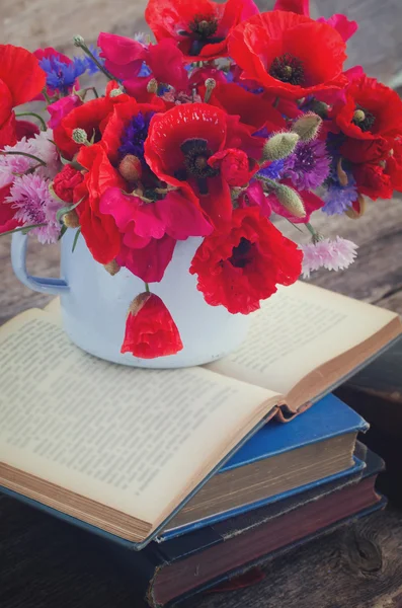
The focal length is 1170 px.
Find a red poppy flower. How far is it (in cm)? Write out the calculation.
Position in the image: (197, 153)
Opposite edges: (172, 108), (231, 215)
Span in pixels = sqrt((231 - 172)**2 + (215 - 108)**2) = 122 px
Actual span ~ 5.8 cm
Distance from the camera = focal length * actual span / span in pixels = 1170 * 5.8 / 122 = 55.6 cm
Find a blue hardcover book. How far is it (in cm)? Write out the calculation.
Position in the image: (250, 537)
Opposite edges: (135, 584), (382, 468)
Span in pixels = sqrt((382 - 135)**2 + (584 - 468)**2) = 273 px
Actual span ~ 14.5 cm
Distance from the camera = focal length * actual span / span in pixels = 1170 * 14.5 / 273 = 62.1 cm
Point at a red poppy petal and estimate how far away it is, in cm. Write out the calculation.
Position in the image: (181, 133)
Opposite edges: (147, 160), (221, 109)
Span in pixels = sqrt((221 - 147)**2 + (160 - 109)**2) = 90 px
Actual span ~ 4.2 cm
Distance from the camera = focal length * actual span / span in pixels = 1170 * 4.2 / 90 = 54.6 cm
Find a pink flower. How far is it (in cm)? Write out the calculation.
Position in the image: (153, 228)
Opposite edges: (122, 235), (204, 217)
Span in pixels = sqrt((204 - 122)**2 + (235 - 217)**2) = 84 px
Actual span ~ 3.9 cm
Distance from the camera = focal length * actual span / span in pixels = 1170 * 3.9 / 84 = 54.3 cm
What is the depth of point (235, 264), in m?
0.58
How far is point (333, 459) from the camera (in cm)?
65.4
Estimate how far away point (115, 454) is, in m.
0.60
